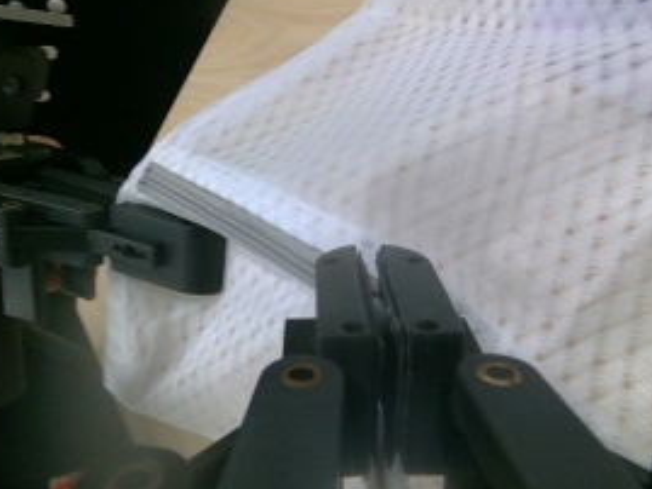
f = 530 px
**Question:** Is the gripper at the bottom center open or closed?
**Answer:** Closed, or nearly so

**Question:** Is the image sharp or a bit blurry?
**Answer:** A bit blurry

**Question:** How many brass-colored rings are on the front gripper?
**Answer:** Two

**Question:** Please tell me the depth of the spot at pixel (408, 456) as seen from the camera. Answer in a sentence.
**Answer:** From where the picture was taken, the spot at pixel (408, 456) is about 7.9 centimeters away.

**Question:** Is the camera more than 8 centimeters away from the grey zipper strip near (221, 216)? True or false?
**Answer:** true

